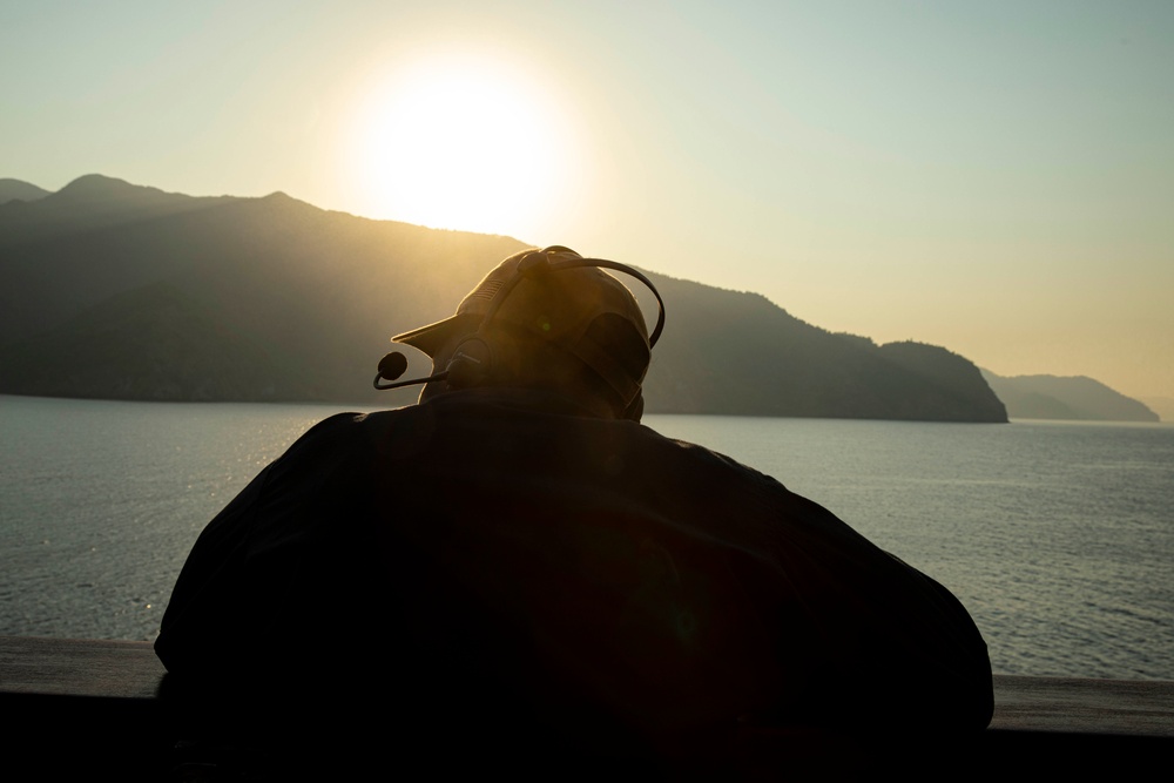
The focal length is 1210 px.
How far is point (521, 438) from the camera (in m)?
0.881
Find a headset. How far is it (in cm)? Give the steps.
Location: (484, 351)
Edge pixels: (380, 365), (662, 306)
Span in pixels = √((662 − 380)² + (365 − 306)²) = 288 px
Physical span ≈ 23.8 cm
Distance = focal length × physical span / span in pixels = 1210 × 23.8 / 288 = 100.0 cm
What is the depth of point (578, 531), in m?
0.838
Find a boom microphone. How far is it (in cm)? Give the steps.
Location: (397, 370)
Edge pixels: (379, 370), (446, 377)
Span in pixels = √((446 − 379)² + (377 − 370)²) = 67 px
Physical span ≈ 5.9 cm
Distance = focal length × physical span / span in pixels = 1210 × 5.9 / 67 = 106.6 cm
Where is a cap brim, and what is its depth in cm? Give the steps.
Location: (436, 333)
Edge pixels: (392, 342), (478, 318)
Span in pixels = √((478 − 392)² + (342 − 318)²) = 89 px
Physical span ≈ 8.0 cm
Distance = focal length × physical span / span in pixels = 1210 × 8.0 / 89 = 108.8 cm
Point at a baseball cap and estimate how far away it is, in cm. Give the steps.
Location: (555, 314)
Edge pixels: (393, 337), (647, 330)
Span in pixels = √((647 − 393)² + (337 − 330)²) = 254 px
Physical span ≈ 21.1 cm
Distance = focal length × physical span / span in pixels = 1210 × 21.1 / 254 = 100.5 cm
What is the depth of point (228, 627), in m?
0.907
